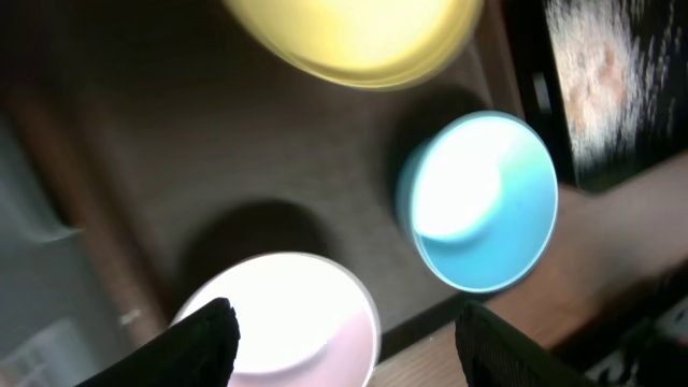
In the left-right direction, the pale blue bowl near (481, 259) is displaced from the claw by 103 mm right.
The along-axis distance from the fingertips to the pale blue bowl works out to 147 mm.
